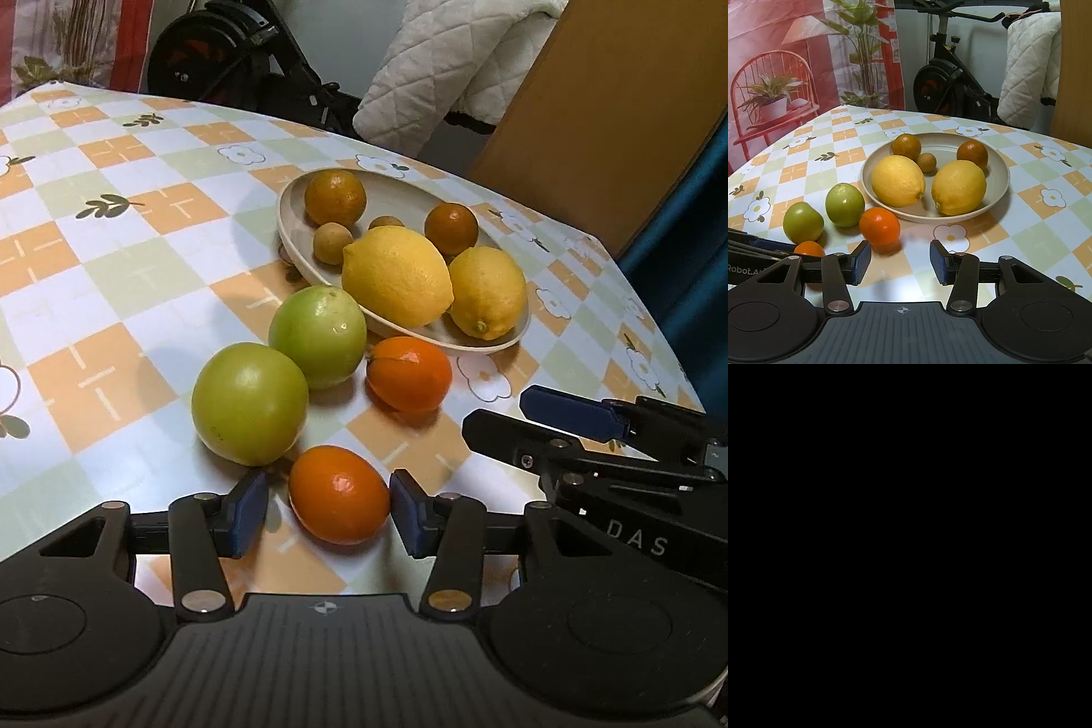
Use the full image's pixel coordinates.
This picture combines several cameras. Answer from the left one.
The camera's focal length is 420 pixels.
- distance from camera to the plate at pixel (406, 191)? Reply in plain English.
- From the lens, the plate at pixel (406, 191) is about 34.6 cm away.
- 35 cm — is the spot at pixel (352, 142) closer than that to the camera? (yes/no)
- no
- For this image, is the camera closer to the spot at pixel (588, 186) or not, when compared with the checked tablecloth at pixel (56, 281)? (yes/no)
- no
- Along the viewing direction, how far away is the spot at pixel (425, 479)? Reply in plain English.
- Relative to the camera, the spot at pixel (425, 479) sits at a depth of 20.2 cm.
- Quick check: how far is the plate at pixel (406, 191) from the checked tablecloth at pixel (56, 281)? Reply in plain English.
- A string stretched from the plate at pixel (406, 191) to the checked tablecloth at pixel (56, 281) would measure 28.4 cm.
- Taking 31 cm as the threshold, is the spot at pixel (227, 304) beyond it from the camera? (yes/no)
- no
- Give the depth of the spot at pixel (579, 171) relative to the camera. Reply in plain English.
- The distance between the lens and the spot at pixel (579, 171) is 59.6 cm.
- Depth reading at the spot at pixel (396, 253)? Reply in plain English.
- The estimated depth of the spot at pixel (396, 253) from the camera is 21.4 cm.
